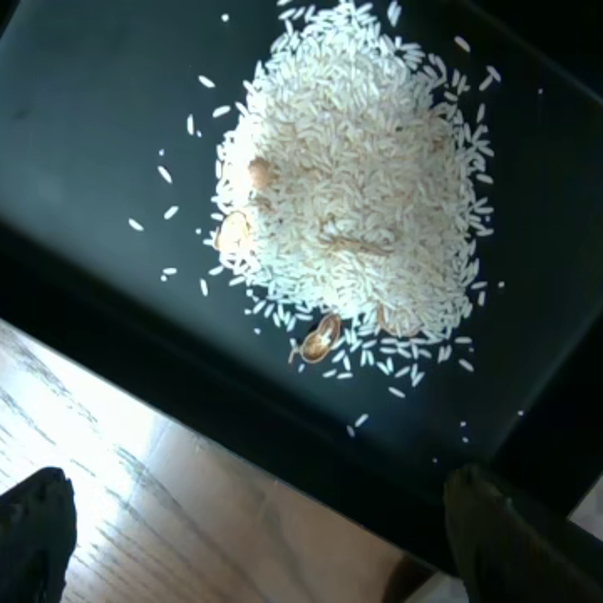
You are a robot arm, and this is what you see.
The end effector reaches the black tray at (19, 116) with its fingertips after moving 3 inches left, 2 inches up and 5 inches forward.
